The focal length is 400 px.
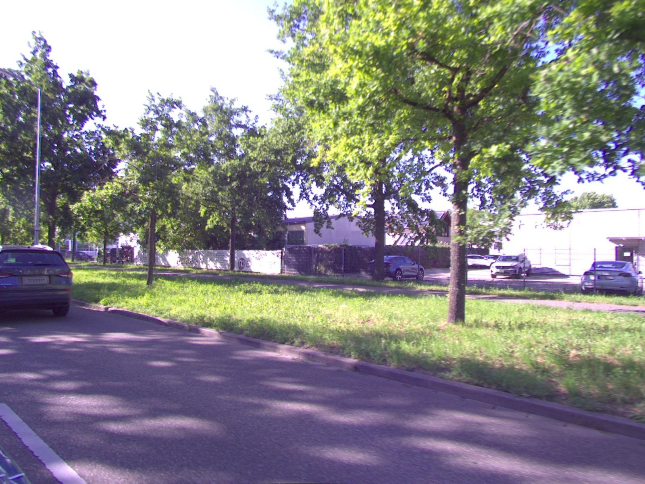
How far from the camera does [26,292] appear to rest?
272 inches

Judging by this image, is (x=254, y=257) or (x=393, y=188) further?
(x=254, y=257)

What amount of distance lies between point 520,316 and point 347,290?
7.24m

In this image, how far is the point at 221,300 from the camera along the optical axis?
37.2ft

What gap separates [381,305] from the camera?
30.7 feet

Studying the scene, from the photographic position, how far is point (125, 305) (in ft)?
34.0

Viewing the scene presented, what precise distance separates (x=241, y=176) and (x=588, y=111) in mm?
15852

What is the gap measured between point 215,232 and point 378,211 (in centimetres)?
1866

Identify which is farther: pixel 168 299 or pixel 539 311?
pixel 168 299

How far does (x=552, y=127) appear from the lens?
4.43 m

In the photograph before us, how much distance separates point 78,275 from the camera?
7.58 m

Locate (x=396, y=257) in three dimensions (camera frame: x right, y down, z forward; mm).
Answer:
(4011, 814, 22196)

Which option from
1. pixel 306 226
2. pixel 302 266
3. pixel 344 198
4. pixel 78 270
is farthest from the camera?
pixel 306 226

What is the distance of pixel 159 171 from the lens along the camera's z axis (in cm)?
1391

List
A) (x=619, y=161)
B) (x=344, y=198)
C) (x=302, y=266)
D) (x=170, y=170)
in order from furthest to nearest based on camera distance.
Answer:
(x=302, y=266) > (x=344, y=198) > (x=170, y=170) > (x=619, y=161)

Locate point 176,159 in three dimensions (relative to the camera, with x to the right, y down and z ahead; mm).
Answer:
(-5979, -3300, 16221)

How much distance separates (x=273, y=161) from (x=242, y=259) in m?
12.8

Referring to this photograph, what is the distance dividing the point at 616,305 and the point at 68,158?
925 inches

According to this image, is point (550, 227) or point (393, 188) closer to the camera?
point (393, 188)

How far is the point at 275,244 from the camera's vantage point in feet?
117

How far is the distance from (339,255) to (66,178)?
18.6m

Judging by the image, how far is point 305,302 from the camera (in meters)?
10.7

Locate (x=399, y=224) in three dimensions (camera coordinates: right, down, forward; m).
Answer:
(3.83, -0.87, 20.41)
